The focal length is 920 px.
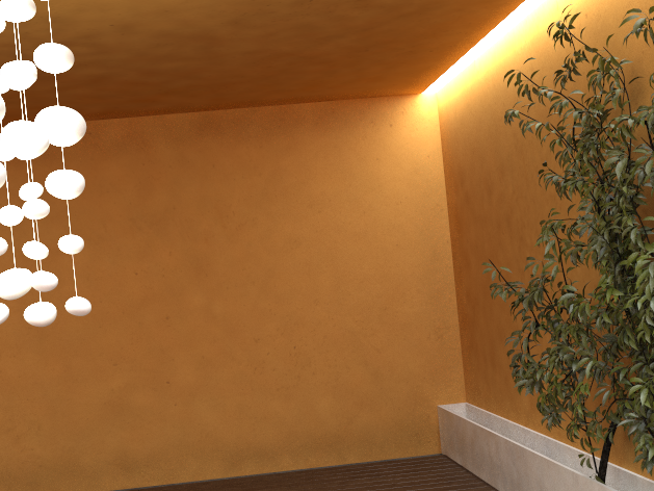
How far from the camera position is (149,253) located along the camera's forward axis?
744 cm

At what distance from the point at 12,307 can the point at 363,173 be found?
120 inches

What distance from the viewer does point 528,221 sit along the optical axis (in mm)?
5957

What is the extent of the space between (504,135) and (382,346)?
2.22m

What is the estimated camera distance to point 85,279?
7361 millimetres

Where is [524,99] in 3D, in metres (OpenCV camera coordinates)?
(1.22, -0.90, 5.85)

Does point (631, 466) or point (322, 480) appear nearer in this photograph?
point (631, 466)

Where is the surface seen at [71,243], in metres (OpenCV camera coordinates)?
(-0.78, -0.01, 2.79)

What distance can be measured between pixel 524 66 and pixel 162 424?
3.94 metres

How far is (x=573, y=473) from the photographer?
16.1ft

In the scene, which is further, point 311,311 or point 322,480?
point 311,311

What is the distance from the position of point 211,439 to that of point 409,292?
2.03m

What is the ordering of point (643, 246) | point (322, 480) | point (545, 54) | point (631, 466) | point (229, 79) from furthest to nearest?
1. point (322, 480)
2. point (229, 79)
3. point (545, 54)
4. point (631, 466)
5. point (643, 246)

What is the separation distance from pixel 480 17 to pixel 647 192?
1740 mm

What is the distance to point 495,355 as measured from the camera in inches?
270

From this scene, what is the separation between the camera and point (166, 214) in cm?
748

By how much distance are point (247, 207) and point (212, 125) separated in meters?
0.73

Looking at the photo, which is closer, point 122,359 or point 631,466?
point 631,466

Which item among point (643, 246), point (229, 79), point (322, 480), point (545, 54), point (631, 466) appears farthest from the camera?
point (322, 480)

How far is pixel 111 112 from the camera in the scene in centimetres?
721

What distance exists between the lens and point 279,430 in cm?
751

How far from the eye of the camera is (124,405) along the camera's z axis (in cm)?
735

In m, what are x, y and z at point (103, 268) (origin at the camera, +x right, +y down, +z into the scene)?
(-1.81, 0.19, 7.38)
